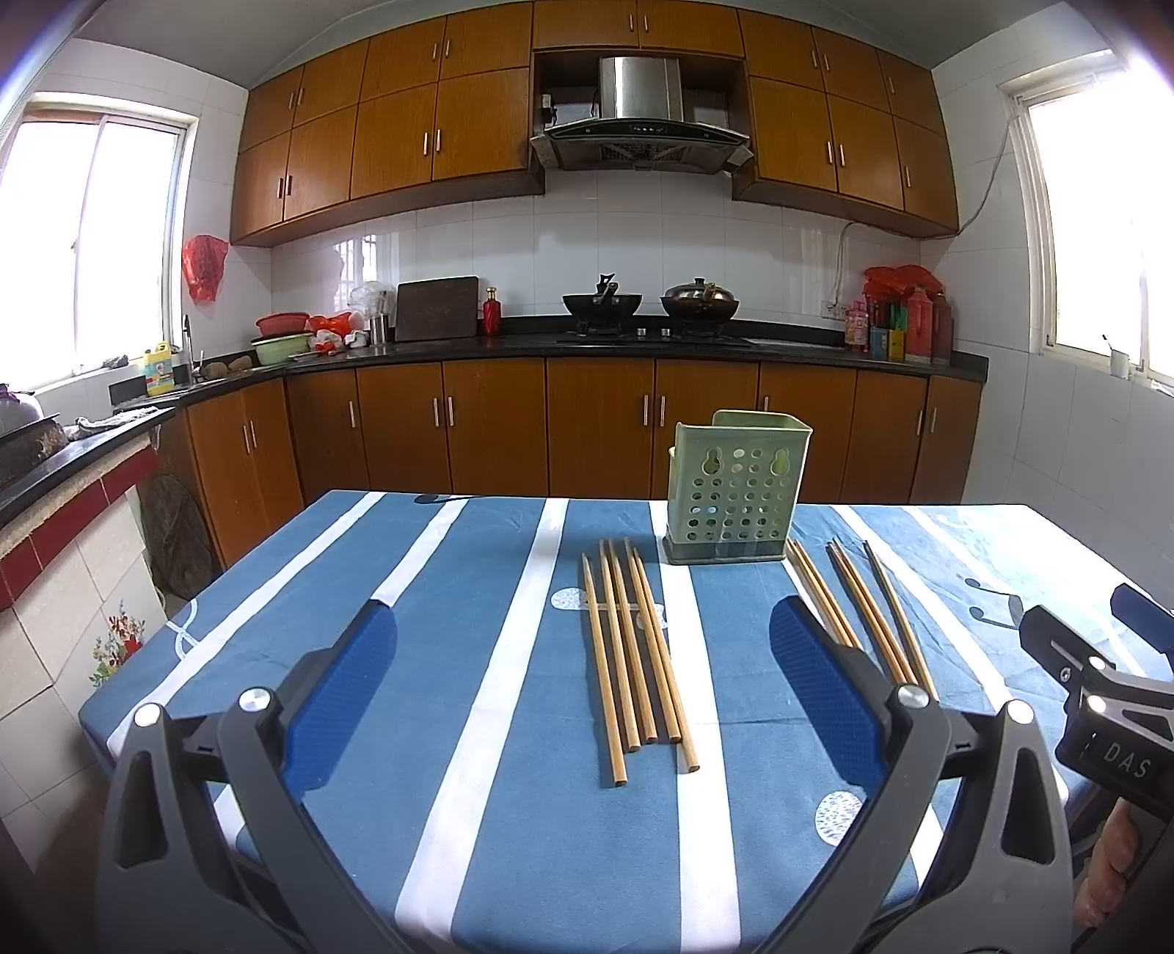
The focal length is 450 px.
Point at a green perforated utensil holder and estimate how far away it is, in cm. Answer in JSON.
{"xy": [735, 472], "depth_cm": 39.5}
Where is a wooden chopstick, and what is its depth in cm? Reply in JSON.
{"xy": [588, 584], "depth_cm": 39.1}
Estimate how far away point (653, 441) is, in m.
1.57
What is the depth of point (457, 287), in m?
1.89
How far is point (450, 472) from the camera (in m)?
1.65
